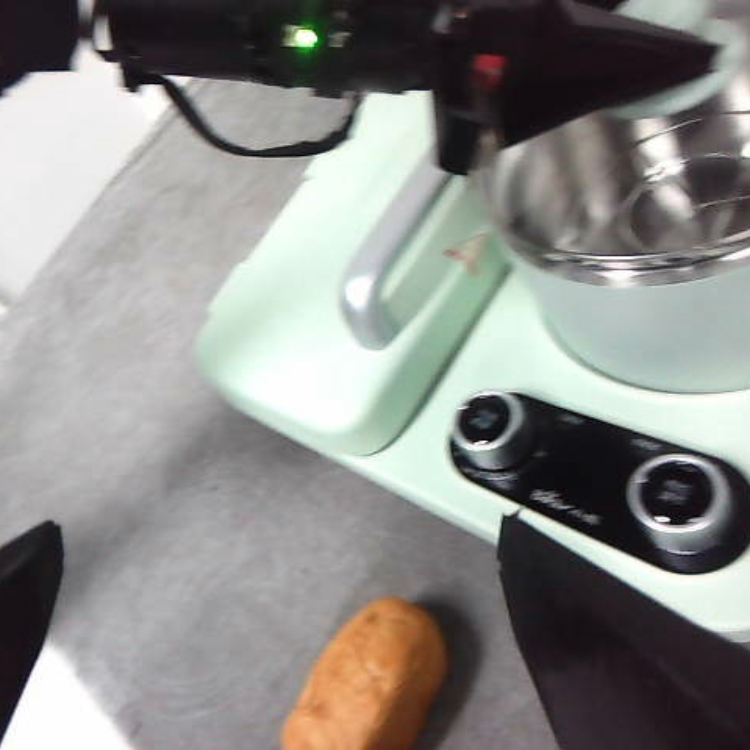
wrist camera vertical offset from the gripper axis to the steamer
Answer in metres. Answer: 0.016 m up.
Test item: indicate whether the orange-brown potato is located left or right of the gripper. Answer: Right.
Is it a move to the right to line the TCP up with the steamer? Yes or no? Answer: Yes.
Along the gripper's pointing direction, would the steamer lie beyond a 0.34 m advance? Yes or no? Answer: No.
